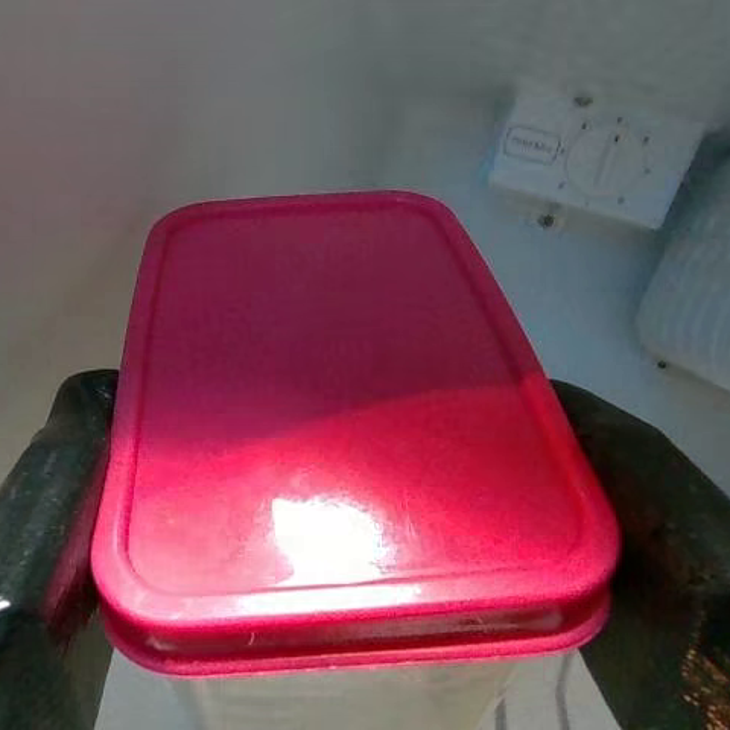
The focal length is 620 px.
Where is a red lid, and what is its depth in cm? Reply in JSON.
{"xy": [352, 479], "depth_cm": 7.0}
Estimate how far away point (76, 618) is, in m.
0.06
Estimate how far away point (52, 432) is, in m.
0.07
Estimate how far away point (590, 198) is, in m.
0.30
